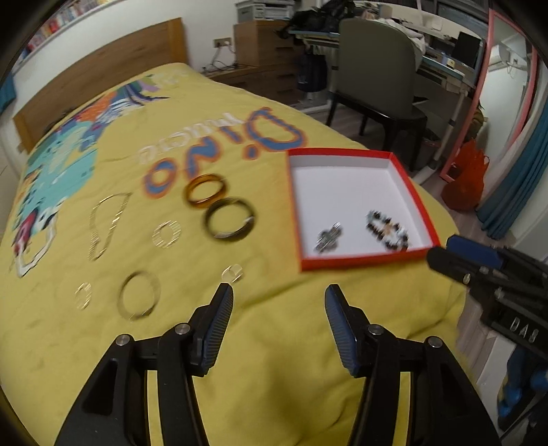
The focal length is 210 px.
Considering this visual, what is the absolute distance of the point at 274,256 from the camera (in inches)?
10.53

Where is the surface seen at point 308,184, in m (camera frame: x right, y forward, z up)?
(0.049, 0.340, 0.081)

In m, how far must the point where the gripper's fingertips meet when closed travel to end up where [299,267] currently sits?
0.118

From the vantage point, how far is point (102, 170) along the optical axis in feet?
1.301

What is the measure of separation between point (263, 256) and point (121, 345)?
0.215m

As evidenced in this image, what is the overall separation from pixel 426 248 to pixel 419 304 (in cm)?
7.5

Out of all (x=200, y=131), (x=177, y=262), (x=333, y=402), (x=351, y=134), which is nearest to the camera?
(x=333, y=402)

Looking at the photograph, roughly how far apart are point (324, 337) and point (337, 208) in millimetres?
189

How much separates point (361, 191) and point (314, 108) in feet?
5.418

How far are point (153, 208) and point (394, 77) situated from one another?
0.944 metres

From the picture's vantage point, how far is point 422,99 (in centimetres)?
73.6

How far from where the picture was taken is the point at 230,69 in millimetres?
1259

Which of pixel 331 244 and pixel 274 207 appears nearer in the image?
pixel 331 244

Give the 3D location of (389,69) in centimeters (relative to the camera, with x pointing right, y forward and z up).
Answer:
(45.0, 57.5, 66.7)

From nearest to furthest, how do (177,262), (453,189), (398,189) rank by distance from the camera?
(177,262), (398,189), (453,189)

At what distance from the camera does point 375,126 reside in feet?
4.832

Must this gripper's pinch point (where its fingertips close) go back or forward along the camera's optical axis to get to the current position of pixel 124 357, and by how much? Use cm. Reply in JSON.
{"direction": "back", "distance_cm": 7.8}

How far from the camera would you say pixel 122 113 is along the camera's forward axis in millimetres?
673

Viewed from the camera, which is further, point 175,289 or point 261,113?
point 261,113

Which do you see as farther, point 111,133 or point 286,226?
point 111,133

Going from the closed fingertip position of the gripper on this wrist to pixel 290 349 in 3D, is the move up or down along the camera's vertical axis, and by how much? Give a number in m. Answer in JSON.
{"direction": "down", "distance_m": 0.085}

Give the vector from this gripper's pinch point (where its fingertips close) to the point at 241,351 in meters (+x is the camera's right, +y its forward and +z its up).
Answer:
(-0.039, 0.065, -0.089)

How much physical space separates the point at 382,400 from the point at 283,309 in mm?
196

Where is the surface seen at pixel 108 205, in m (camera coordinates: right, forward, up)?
(-0.340, 0.317, 0.057)

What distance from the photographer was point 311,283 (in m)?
0.244

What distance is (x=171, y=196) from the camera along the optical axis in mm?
326

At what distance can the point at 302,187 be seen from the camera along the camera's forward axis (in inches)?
13.25
